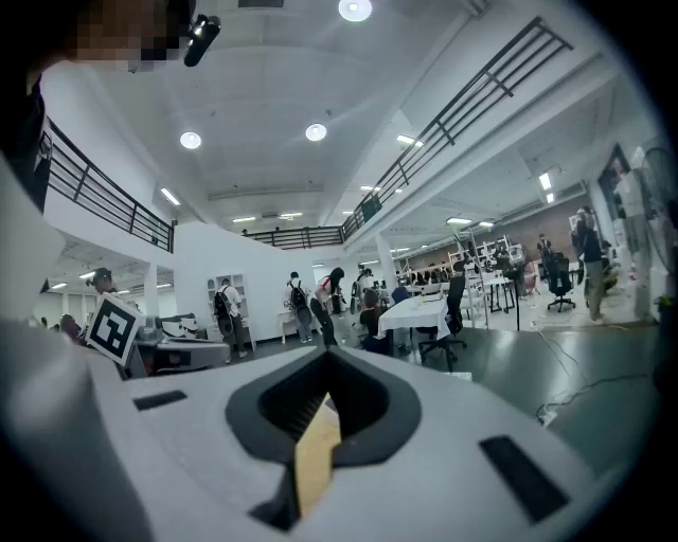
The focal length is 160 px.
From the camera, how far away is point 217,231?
363.0cm

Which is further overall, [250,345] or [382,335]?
[250,345]

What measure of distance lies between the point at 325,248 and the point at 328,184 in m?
2.699

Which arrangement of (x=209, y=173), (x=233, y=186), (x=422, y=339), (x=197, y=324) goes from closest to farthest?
(x=422, y=339)
(x=197, y=324)
(x=209, y=173)
(x=233, y=186)

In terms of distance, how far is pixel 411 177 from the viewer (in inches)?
112.73

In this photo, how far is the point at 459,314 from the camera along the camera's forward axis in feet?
5.236

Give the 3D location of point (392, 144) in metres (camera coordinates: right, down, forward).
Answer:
(2.104, -4.276, 4.410)

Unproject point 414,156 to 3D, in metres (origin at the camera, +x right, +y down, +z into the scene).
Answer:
(1.719, -2.333, 2.638)

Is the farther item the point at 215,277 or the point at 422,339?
the point at 215,277

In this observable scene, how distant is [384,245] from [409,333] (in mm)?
2302

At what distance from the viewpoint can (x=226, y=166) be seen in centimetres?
402.2

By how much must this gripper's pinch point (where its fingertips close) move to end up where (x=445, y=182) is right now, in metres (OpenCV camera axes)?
(1.868, -1.473, 1.966)

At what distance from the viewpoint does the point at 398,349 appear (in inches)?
86.17

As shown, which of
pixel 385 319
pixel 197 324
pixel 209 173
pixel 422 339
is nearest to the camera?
pixel 385 319

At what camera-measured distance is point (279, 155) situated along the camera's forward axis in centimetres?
419.0

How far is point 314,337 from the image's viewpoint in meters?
3.818

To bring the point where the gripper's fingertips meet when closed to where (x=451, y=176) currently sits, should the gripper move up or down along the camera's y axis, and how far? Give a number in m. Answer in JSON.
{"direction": "up", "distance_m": 1.521}

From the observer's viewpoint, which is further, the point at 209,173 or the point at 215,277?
the point at 209,173

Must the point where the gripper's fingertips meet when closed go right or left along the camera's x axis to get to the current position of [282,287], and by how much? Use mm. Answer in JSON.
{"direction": "left", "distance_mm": 1311}

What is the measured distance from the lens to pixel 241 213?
669.0 centimetres

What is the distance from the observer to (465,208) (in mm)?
3277

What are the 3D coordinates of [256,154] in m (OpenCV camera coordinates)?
(-2.211, -3.499, 3.938)

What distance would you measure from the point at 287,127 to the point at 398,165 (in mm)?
3003

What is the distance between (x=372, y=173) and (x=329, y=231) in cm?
294.4

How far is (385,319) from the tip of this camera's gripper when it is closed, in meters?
1.663

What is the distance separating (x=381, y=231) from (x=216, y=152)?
17.146 feet

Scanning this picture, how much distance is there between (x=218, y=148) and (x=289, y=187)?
3.013 metres
